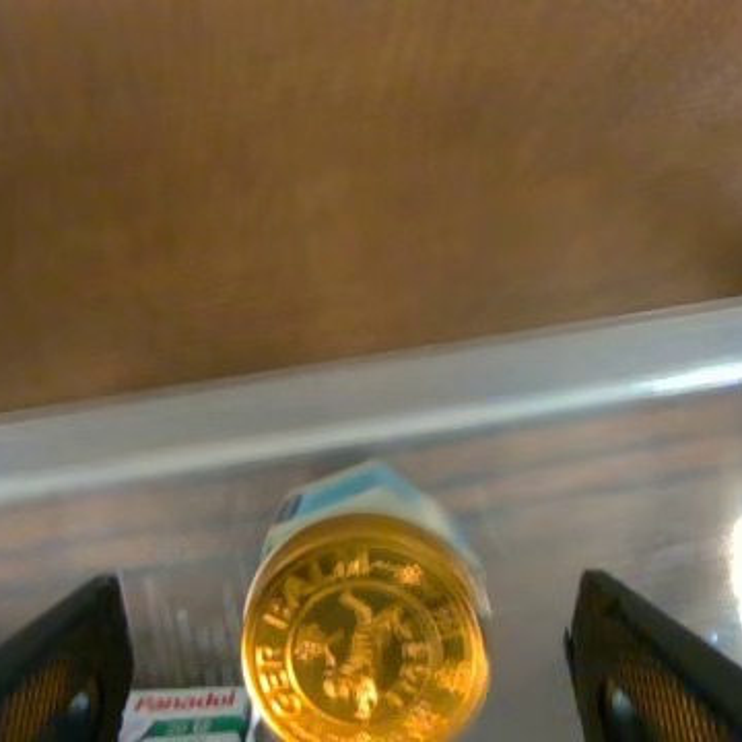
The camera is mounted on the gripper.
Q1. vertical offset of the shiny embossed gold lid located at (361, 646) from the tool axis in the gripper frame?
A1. Down by 0.012m

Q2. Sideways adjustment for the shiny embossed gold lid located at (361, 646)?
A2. Right by 0.002m

